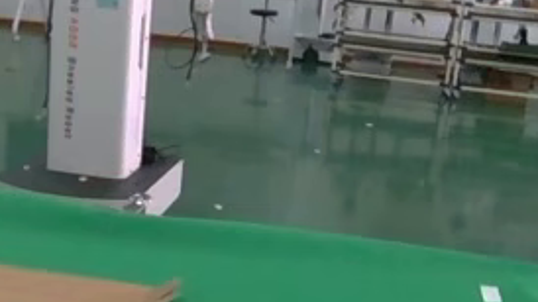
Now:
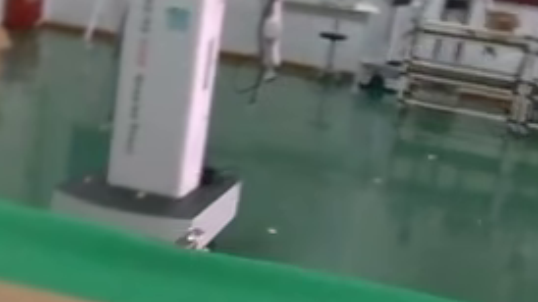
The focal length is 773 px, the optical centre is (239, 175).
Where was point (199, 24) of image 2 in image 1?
[129, 0]
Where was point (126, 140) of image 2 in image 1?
[63, 124]
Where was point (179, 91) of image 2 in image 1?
[114, 71]
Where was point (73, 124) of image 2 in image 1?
[7, 117]
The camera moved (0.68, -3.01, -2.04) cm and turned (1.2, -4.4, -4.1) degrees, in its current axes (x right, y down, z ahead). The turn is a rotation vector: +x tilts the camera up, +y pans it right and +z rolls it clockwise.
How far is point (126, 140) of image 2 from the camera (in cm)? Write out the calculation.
Match in image 1: (63, 124)
Lens distortion: small
Corrected for the turn = (63, 124) rotated by (-1.2, 4.4, 4.1) degrees = (128, 131)
Shift in y = 131 - 140 = -9 px, too small to triangulate
Depth by eye ~ 266.2 cm
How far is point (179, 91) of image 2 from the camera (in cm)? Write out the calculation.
Match in image 1: (114, 71)
Lens distortion: small
Corrected for the turn = (114, 71) rotated by (-1.2, 4.4, 4.1) degrees = (182, 82)
Shift in y = 82 - 91 = -9 px, too small to triangulate
Depth by eye ~ 258.8 cm
